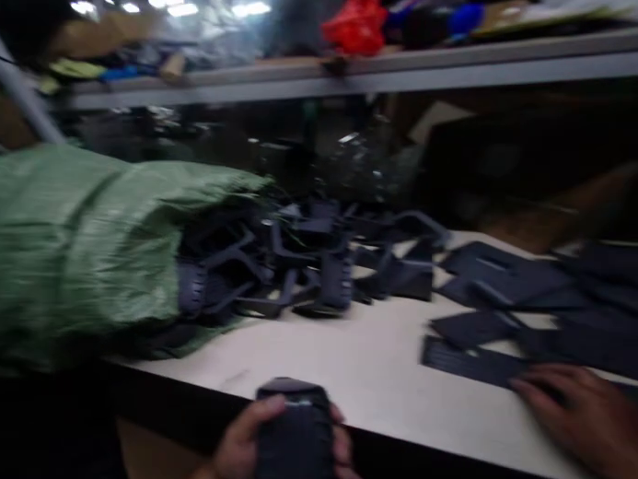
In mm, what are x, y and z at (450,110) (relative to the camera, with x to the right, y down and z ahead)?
(515, -700, 1506)

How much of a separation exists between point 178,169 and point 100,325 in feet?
1.179

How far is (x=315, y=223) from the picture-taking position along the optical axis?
0.619 meters

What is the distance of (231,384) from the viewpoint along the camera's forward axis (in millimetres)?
391

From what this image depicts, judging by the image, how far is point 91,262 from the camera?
12.54 inches

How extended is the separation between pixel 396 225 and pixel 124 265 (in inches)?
23.52

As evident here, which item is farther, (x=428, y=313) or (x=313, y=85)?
(x=428, y=313)

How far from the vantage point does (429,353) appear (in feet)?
1.607

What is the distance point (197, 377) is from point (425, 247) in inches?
21.75

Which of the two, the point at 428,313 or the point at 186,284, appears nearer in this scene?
the point at 186,284

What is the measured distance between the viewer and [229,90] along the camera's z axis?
1.647 ft

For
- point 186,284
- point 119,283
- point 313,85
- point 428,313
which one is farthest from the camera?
point 428,313

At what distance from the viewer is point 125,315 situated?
325mm

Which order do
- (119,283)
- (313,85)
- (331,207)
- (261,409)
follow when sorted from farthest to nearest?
1. (331,207)
2. (313,85)
3. (119,283)
4. (261,409)

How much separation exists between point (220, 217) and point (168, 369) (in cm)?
37.2

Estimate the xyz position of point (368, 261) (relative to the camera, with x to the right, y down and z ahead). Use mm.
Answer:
(101, 67, 674)

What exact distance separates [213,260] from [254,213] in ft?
0.554

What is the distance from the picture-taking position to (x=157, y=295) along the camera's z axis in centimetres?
37.1

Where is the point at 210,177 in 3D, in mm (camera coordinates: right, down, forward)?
(-168, -128, 447)

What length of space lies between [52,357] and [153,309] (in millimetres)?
178

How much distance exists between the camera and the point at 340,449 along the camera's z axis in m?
0.241

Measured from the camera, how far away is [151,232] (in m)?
0.400

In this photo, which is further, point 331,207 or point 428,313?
point 331,207
